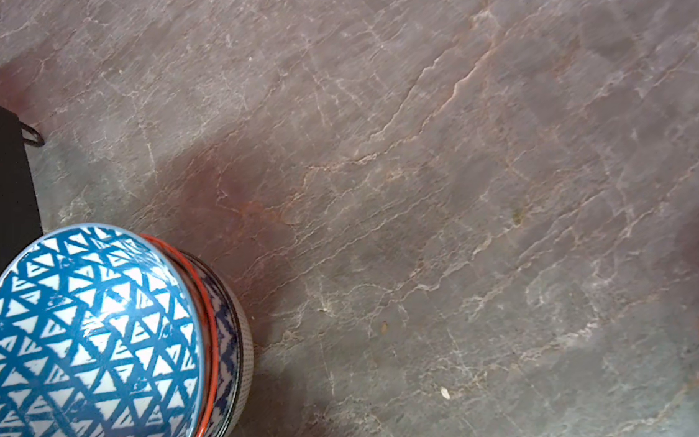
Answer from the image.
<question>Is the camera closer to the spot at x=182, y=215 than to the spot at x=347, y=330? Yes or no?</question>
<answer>no</answer>
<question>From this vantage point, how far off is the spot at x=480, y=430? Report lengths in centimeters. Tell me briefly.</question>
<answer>Around 21 cm.</answer>
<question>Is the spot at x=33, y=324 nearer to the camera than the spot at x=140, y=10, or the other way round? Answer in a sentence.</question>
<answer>The spot at x=33, y=324 is the nearer one.</answer>
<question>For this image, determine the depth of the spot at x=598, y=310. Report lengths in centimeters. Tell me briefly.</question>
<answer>21 cm.</answer>
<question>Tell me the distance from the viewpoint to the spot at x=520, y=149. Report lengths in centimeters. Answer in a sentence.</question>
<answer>The camera is 24 cm from the spot at x=520, y=149.</answer>
